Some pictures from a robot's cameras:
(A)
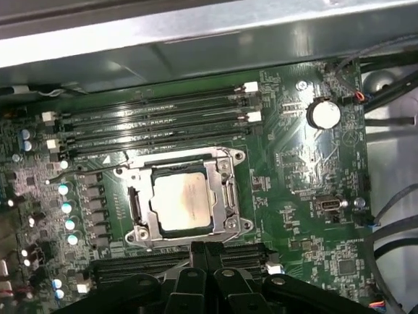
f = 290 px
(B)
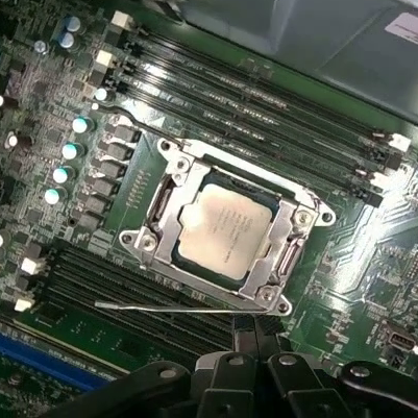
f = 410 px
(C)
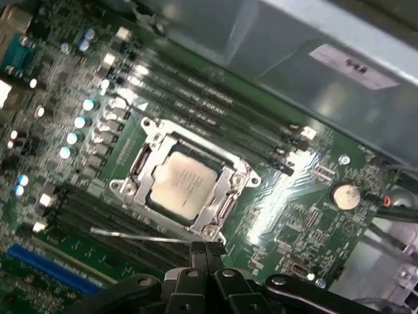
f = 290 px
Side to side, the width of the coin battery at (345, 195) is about 0.9 in.
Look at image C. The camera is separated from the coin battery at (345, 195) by 8.5 in.
